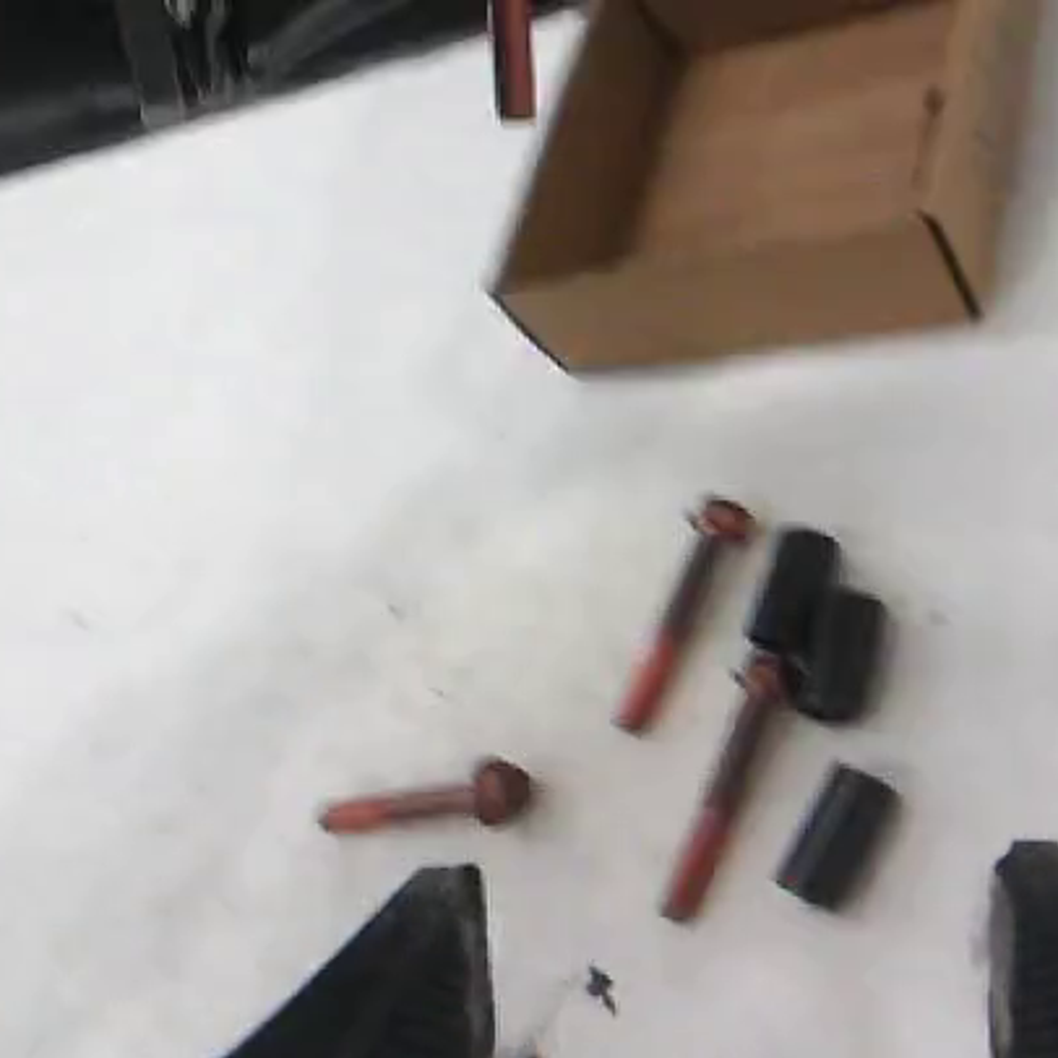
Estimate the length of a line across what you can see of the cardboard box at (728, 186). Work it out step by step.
Physical span ≈ 13.9 cm
Opposite edges: (530, 186), (1007, 186)
Span in pixels = 1007 - 530 = 477 px
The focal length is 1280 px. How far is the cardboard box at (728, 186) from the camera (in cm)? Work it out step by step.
Depth = focal length * physical span / span in pixels = 1280 * 13.9 / 477 = 37.3 cm
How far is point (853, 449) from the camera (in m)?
0.344
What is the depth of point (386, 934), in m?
0.103
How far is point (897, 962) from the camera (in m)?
0.283
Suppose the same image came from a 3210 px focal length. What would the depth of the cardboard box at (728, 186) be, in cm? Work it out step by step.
Depth = focal length * physical span / span in pixels = 3210 * 13.9 / 477 = 93.5 cm
